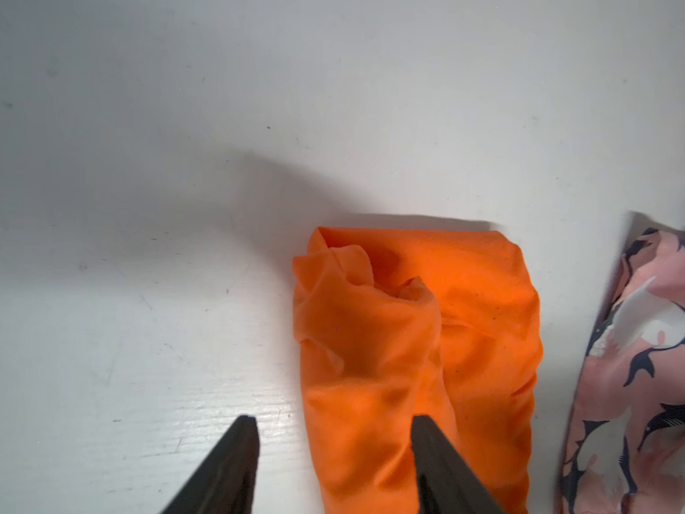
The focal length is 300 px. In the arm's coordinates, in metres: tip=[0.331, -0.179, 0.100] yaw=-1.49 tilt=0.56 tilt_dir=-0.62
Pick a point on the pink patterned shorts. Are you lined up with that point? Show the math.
Pink patterned shorts: pixel (676, 366)
Spot straight below the gripper: (285, 345)
Gap right in the image ≈ 0.391 m
Gap up in the image ≈ -0.063 m
Image right, in the arm's axes = (cos(yaw), sin(yaw)) = (cos(-1.49), sin(-1.49)) = (0.081, -0.997)
Image up, in the arm's axes = (-sin(yaw), cos(yaw)) = (0.997, 0.081)
Move = gap right × image right + gap up × image up = 0.391 × (0.081, -0.997) + (-0.063) × (0.997, 0.081) = (-0.031, -0.395) m
New position = tip + move = (0.331, -0.179) + (-0.031, -0.395) = (0.300, -0.574) m
Distance to move = √((-0.031)² + (-0.395)²) = 0.396 m
Lined up (within 0.02 m)? 0.396 ≥ 0.02, so no
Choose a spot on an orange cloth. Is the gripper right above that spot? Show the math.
Orange cloth: pixel (422, 330)
Spot straight below the gripper: (285, 345)
Gap right in the image ≈ 0.057 m
Gap up in the image ≈ 0.015 m
Image right, in the arm's axes = (cos(yaw), sin(yaw)) = (cos(-1.49), sin(-1.49)) = (0.081, -0.997)
Image up, in the arm's axes = (-sin(yaw), cos(yaw)) = (0.997, 0.081)
Move = gap right × image right + gap up × image up = 0.057 × (0.081, -0.997) + 0.015 × (0.997, 0.081) = (0.020, -0.056) m
New position = tip + move = (0.331, -0.179) + (0.020, -0.056) = (0.351, -0.235) m
Distance to move = √(0.020² + (-0.056)²) = 0.059 m
Lined up (within 0.02 m)? 0.059 ≥ 0.02, so no
